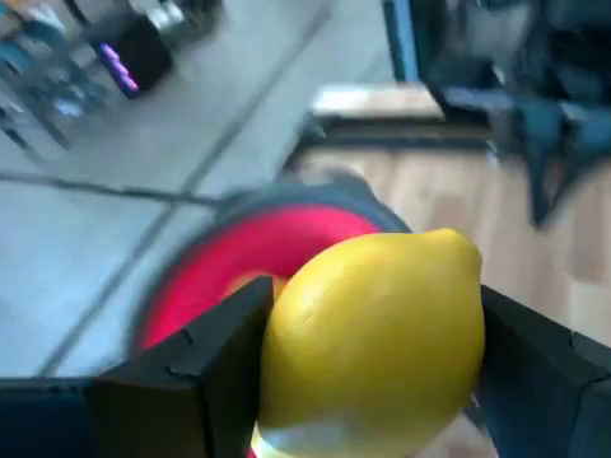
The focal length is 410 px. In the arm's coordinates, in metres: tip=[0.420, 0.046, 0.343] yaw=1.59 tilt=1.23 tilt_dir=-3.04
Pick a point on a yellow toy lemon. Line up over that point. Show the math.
Yellow toy lemon: pixel (372, 351)
Going straight down, the gripper lands at: (364, 304)
Gap right in the image ≈ 0.003 m
Gap up in the image ≈ -0.027 m
Image right, in the arm's axes = (cos(yaw), sin(yaw)) = (cos(1.59), sin(1.59)) = (-0.019, 1.000)
Image up, in the arm's axes = (-sin(yaw), cos(yaw)) = (-1.000, -0.019)
Move = gap right × image right + gap up × image up = 0.003 × (-0.019, 1.000) + (-0.027) × (-1.000, -0.019) = (0.027, 0.004) m
Goal = tip + move = (0.420, 0.046) + (0.027, 0.004) = (0.447, 0.050) m
Distance to move = √(0.027² + 0.004²) = 0.027 m
Lined up before the move (within 0.02 m)? 0.027 ≥ 0.02, so no
